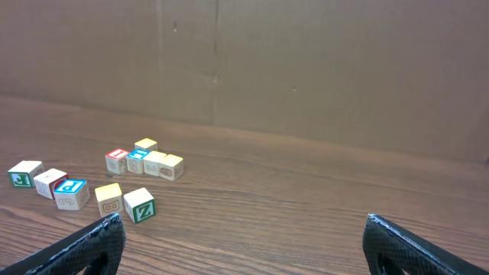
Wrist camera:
(1) Turn this picture through a half turn: is the O-faced cube at pixel column 23, row 173 then on the left or right of it?
Solution: right
(2) Hauling the O-faced cube at pixel column 23, row 173 over to the white-and-red printed wooden cube at pixel column 116, row 160, which side of the O-faced cube at pixel column 23, row 173 is the trailing side, left or right?
Solution: left
(3) With the camera turning rightward, would whatever is at the centre of the current view leave the shot later or earlier than the white-and-red printed wooden cube at pixel column 116, row 160?
Solution: later
